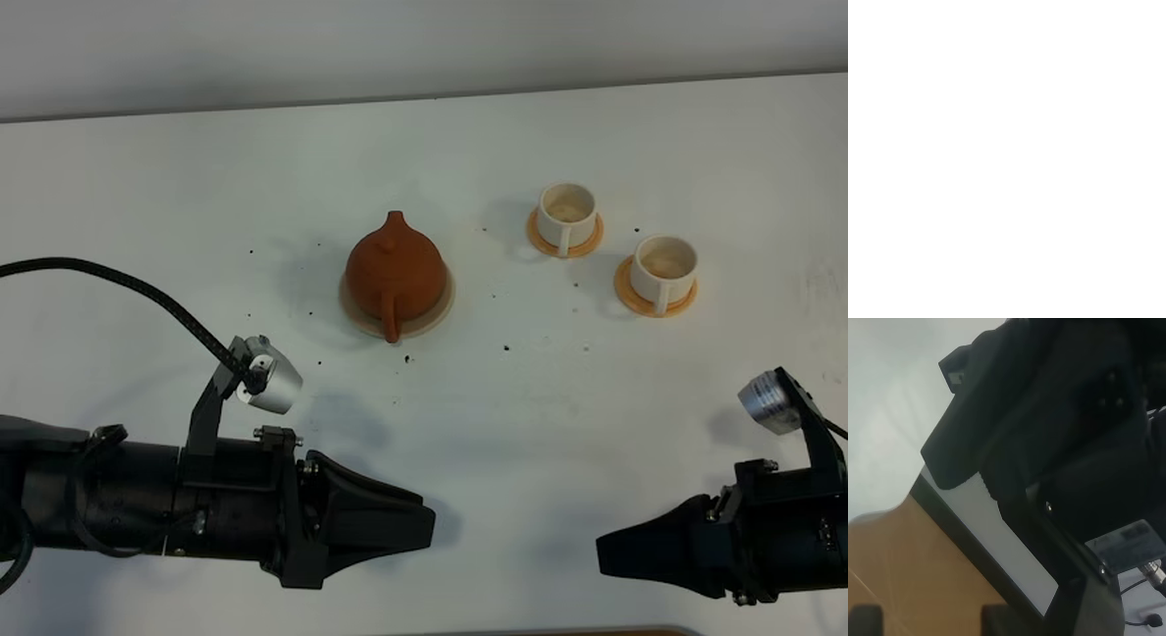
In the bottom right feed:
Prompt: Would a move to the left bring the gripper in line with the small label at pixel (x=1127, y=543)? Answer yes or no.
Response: no

